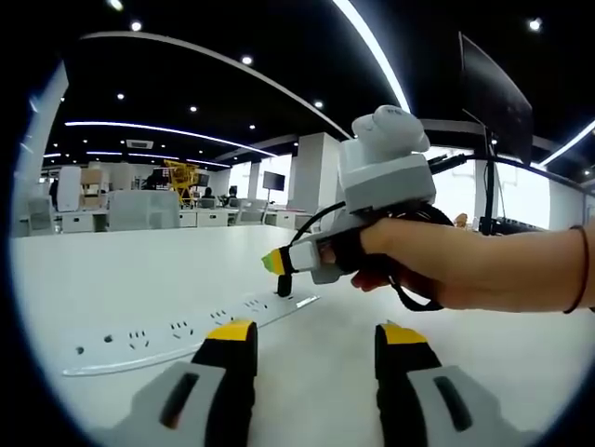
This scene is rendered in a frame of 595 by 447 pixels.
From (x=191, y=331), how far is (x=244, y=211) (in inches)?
89.06

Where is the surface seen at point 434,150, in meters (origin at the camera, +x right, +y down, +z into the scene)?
(2.758, -1.767, 3.518)

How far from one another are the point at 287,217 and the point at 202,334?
278.8cm

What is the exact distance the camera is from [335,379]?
103 mm

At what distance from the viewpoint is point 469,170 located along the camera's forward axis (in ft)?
10.11

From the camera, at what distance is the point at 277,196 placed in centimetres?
580.0

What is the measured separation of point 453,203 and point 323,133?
319.2 centimetres

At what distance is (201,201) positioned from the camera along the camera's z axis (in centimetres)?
357.3

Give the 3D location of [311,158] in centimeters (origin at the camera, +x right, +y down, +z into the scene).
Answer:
(0.4, -150.6, 401.8)

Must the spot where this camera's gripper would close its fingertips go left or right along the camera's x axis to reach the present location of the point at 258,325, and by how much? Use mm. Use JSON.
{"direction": "left", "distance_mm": 45}

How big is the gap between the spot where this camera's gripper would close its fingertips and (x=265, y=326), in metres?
0.07

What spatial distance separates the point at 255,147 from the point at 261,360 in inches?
236.61

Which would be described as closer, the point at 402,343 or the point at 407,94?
the point at 402,343

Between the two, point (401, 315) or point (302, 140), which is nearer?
point (401, 315)

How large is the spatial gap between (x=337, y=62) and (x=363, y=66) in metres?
0.36

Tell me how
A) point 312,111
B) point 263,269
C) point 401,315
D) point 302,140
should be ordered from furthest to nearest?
point 302,140, point 312,111, point 263,269, point 401,315

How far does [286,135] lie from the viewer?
187.45 inches

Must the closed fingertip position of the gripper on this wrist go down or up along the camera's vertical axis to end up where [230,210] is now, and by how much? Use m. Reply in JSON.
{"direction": "up", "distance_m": 0.273}

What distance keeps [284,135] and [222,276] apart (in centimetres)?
520.9

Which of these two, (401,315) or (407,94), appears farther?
(407,94)

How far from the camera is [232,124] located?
3.95m

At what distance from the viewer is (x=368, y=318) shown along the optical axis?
18.9cm

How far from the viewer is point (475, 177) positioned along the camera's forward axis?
302.1 centimetres

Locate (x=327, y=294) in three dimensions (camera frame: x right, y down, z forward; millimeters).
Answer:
(21, 84, 243)

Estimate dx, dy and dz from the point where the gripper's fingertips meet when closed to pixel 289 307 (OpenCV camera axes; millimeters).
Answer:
(-21, 34, 75)

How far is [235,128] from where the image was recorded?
4.23 metres

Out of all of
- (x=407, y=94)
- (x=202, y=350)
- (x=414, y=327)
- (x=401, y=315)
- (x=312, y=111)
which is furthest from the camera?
(x=312, y=111)
